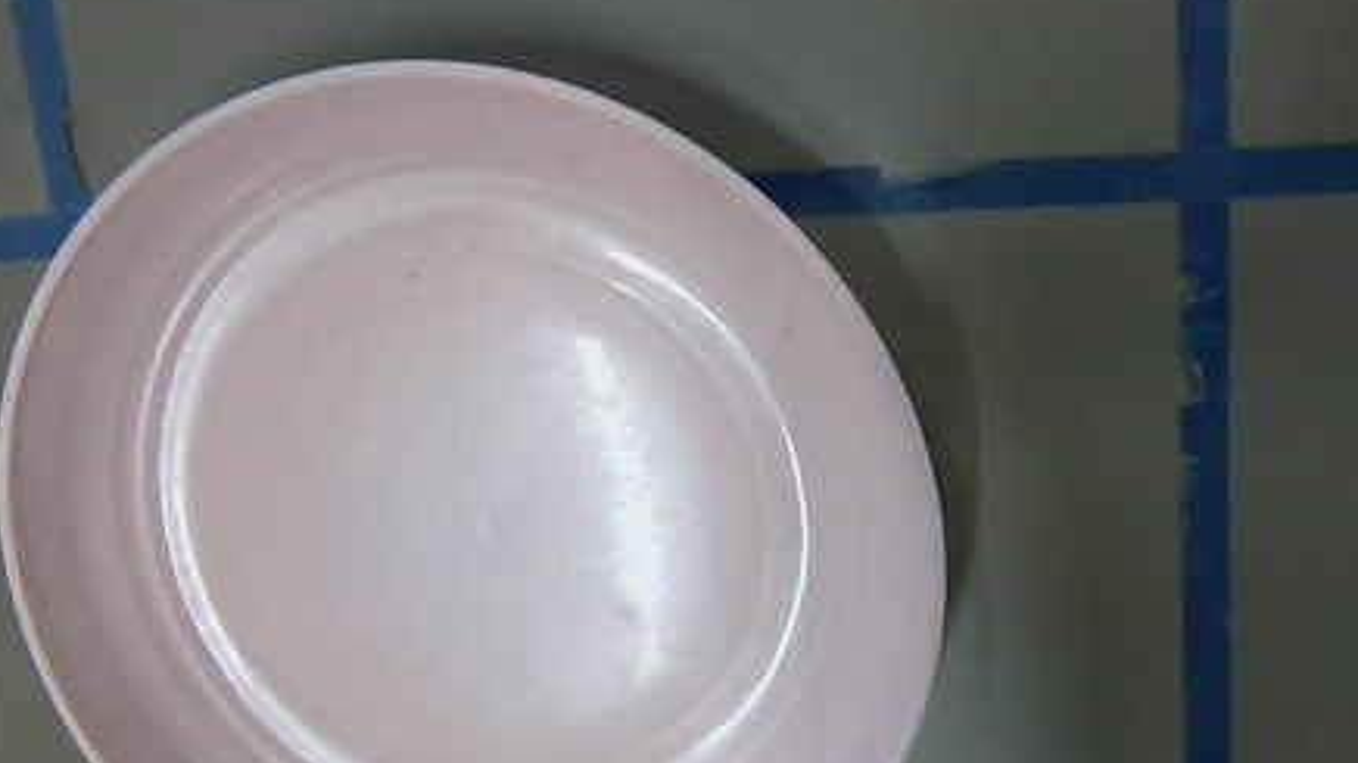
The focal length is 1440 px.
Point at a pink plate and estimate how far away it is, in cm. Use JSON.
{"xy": [468, 499], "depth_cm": 32.0}
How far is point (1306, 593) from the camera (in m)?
0.30
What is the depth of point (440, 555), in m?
0.32
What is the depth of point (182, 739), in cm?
33.1
